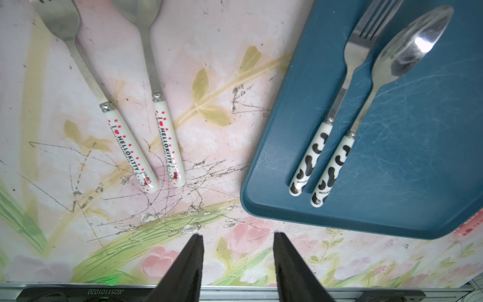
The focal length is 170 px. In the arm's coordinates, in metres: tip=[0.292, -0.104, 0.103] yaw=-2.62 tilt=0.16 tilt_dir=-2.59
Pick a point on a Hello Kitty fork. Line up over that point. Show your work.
Hello Kitty fork: at (125, 146)
Going straight down, the gripper lands at: (225, 158)
Error right in the image ~ -0.085 m
Error up in the image ~ 0.026 m
Image right, in the arm's axes = (cos(yaw), sin(yaw)) = (cos(-2.62), sin(-2.62)) = (-0.867, -0.498)
Image up, in the arm's axes = (-sin(yaw), cos(yaw)) = (0.498, -0.867)
Move = error right * image right + error up * image up = -0.085 * (-0.867, -0.498) + 0.026 * (0.498, -0.867) = (0.087, 0.020) m
Goal = tip + move = (0.292, -0.104) + (0.087, 0.020) = (0.379, -0.084) m
Length of the move = sqrt(0.087**2 + 0.020**2) = 0.089 m
Already lined up (within 0.02 m)? 0.089 >= 0.02, so no
